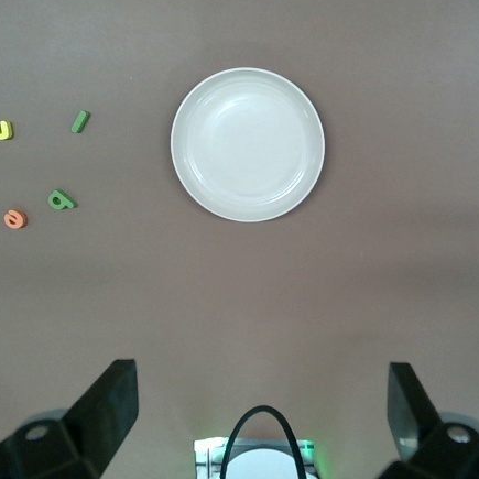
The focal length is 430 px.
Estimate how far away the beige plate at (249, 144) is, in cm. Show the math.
Physical size ≈ 20.0 cm
Edges: (247, 67), (247, 222)
Size in pixels = 222 − 67 = 155 px
Depth = focal length × physical size ÷ size in pixels = 430 × 20.0 ÷ 155 = 55.5 cm
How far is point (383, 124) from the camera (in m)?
0.571
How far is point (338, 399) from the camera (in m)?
0.679
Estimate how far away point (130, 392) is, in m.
0.145
